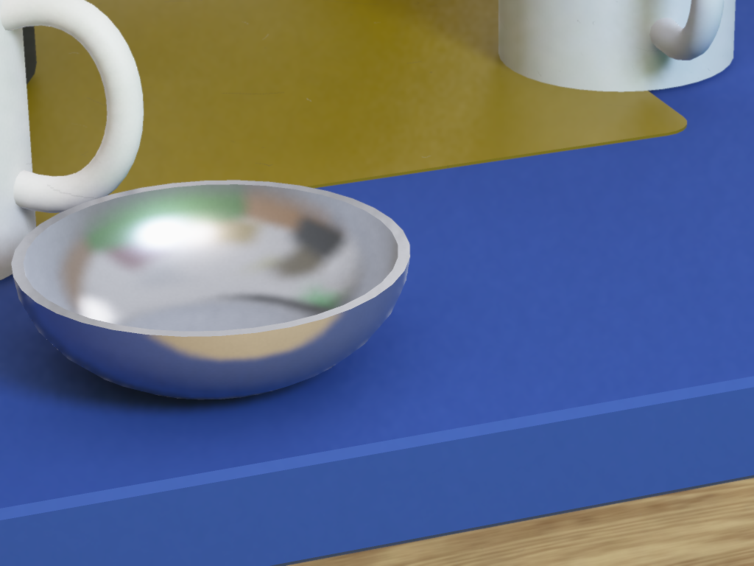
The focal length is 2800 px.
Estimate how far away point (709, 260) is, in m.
0.772
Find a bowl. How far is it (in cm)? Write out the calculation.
Location: (211, 284)
Opposite edges: (17, 290), (401, 290)
Size in the image = 401 - 17 = 384 px
Actual size ≈ 9.5 cm
Distance from the camera = focal length · actual size / size in the image = 2800 · 9.5 / 384 = 69.3 cm
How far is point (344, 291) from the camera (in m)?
0.730
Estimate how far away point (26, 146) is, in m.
0.767
